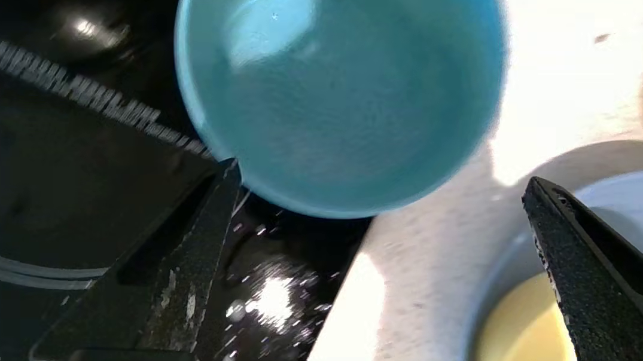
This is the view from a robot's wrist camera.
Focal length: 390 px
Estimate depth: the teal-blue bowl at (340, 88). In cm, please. Around 17.1 centimetres.
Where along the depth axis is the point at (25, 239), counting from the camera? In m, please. Approximately 0.183 metres.
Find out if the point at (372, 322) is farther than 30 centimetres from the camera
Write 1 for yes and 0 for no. 0
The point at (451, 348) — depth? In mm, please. Its depth is about 204 millimetres.
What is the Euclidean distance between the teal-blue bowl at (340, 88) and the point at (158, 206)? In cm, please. Just about 10.1 centimetres.
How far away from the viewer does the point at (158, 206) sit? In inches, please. Looks like 7.3 inches.
